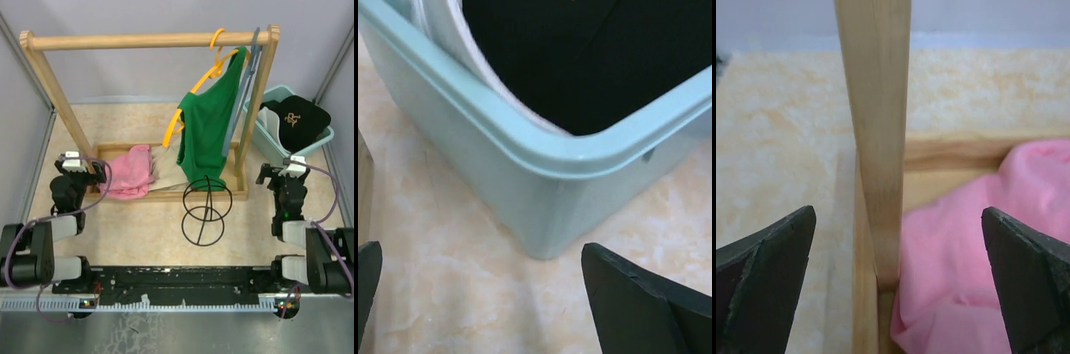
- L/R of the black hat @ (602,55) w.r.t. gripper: right
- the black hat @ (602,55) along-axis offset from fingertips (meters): 0.13
